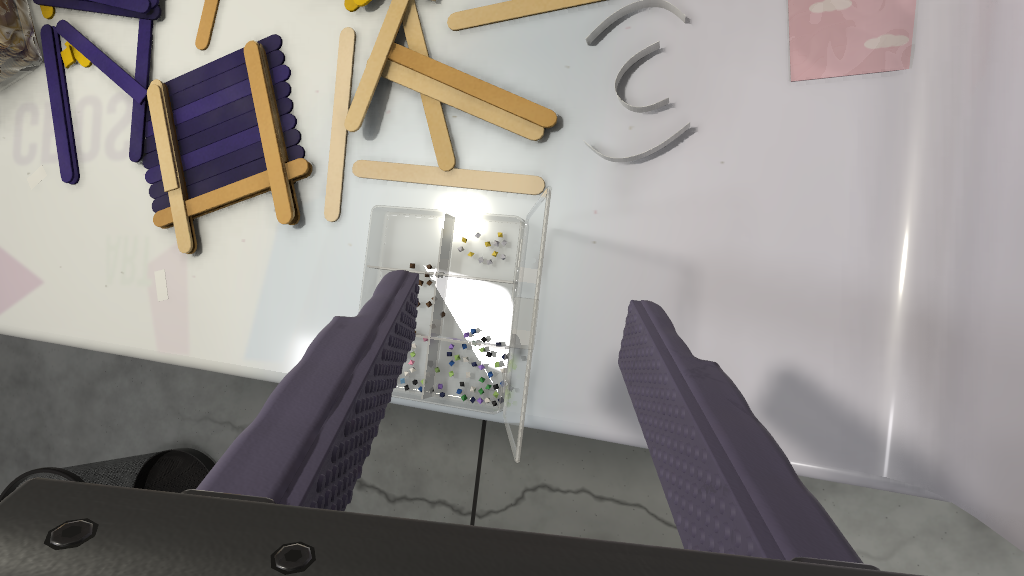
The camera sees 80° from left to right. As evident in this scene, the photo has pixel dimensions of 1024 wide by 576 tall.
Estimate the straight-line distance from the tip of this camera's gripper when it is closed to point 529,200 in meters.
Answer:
0.127

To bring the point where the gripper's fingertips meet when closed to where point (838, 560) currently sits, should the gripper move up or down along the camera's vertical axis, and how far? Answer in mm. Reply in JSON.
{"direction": "down", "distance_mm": 32}

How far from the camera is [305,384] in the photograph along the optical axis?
4.87 inches

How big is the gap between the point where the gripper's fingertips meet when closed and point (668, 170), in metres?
0.138

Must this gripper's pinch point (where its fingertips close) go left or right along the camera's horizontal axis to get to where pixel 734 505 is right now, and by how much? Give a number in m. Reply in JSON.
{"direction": "right", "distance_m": 0.036}

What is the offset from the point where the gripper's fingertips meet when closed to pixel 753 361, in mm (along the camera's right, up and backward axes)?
(110, -24, -79)

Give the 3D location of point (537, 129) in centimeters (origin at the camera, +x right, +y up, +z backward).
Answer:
(1.3, 8.2, -31.7)

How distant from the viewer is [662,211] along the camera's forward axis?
0.302 metres

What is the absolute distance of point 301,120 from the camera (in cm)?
36.2

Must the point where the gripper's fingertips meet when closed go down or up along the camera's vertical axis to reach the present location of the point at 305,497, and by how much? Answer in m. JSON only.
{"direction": "down", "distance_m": 0.022}

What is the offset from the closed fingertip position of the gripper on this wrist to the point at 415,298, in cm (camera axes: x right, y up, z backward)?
(-3.4, 0.7, 1.4)

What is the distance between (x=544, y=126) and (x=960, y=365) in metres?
0.209

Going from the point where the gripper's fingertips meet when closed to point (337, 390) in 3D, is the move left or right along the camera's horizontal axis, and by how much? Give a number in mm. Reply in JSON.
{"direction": "left", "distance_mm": 38}

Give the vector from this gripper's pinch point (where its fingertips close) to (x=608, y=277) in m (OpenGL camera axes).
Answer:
(0.046, 0.016, -0.100)

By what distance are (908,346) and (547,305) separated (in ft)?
0.534

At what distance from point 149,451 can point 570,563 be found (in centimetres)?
147.8

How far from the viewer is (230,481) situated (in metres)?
0.094

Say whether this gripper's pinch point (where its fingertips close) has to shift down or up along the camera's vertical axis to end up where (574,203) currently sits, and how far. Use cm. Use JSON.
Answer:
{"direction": "up", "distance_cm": 5.4}

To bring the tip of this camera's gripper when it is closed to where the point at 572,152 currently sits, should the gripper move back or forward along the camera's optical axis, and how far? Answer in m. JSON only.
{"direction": "forward", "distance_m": 0.108}

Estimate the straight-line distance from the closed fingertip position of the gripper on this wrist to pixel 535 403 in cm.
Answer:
11.8
